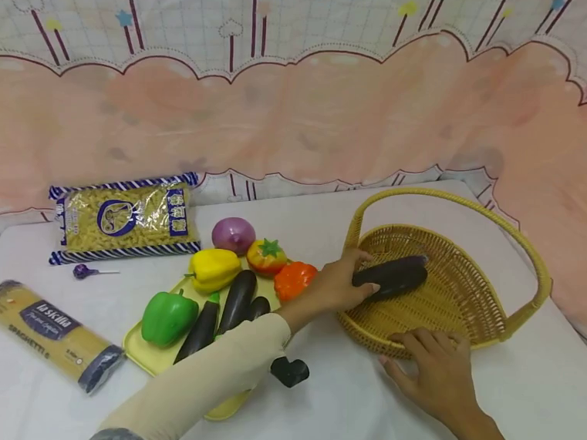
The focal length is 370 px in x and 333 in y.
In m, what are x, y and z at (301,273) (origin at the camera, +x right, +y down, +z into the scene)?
(0.012, 0.098, 0.616)

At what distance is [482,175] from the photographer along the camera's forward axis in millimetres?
804

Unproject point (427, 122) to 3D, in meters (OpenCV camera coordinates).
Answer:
(0.247, -0.201, 0.705)

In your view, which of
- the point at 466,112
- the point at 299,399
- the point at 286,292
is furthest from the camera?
the point at 466,112

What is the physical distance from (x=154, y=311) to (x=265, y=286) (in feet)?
0.646

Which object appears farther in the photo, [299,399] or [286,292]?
[286,292]

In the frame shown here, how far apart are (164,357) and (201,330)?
78 millimetres

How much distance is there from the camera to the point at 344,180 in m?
0.801

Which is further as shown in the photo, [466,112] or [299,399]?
[466,112]

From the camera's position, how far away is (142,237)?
0.660m

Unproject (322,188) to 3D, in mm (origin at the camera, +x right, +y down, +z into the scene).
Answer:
(61, -77, 807)

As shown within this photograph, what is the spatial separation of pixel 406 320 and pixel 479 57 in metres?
0.485

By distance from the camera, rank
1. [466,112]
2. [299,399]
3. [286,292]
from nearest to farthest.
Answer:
1. [299,399]
2. [286,292]
3. [466,112]

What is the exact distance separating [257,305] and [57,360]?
0.310m

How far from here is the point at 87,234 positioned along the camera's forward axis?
2.141 ft

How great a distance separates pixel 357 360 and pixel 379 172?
421 mm

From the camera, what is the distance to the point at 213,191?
2.478ft

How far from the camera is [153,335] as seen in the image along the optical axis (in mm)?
540

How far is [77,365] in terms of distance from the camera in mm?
519

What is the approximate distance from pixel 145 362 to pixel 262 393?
18.7 centimetres

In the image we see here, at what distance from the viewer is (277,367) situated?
1.397 ft

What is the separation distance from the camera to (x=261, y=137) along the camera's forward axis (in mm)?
670
